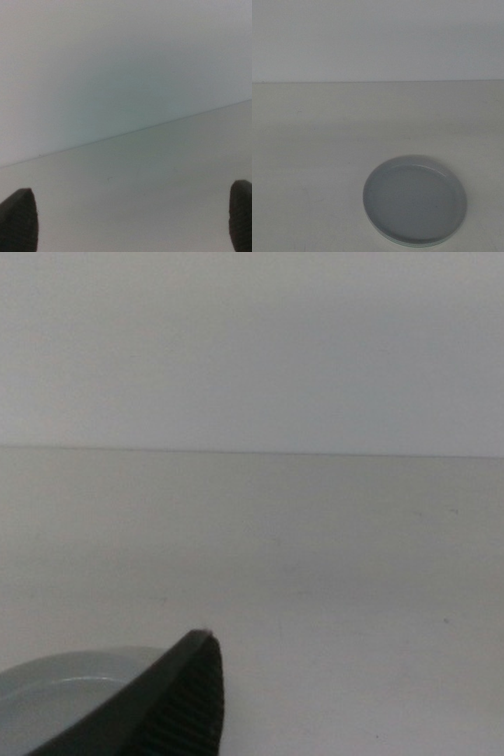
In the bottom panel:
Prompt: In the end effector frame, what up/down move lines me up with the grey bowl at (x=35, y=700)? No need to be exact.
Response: down 205 mm

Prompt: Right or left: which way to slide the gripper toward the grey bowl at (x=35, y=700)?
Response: left

